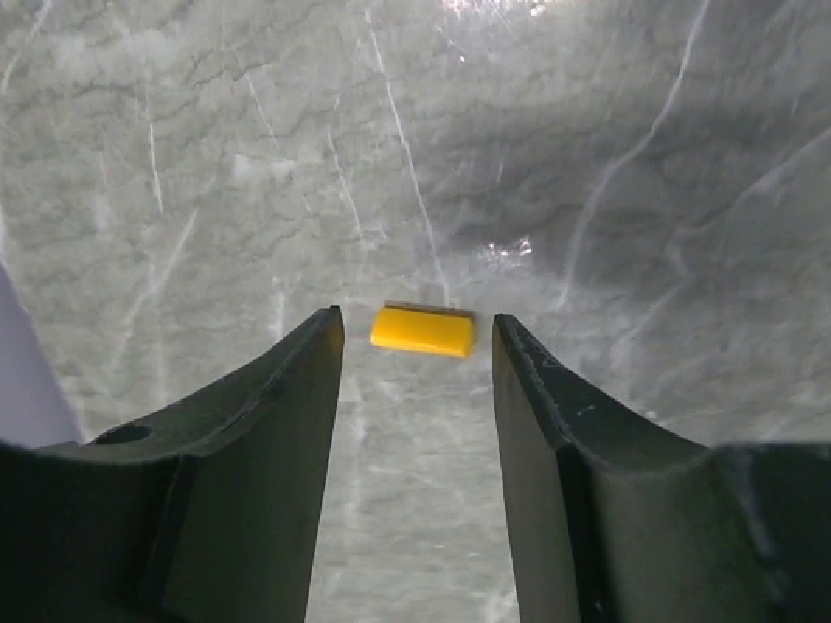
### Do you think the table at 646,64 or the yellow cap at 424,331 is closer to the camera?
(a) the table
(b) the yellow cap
a

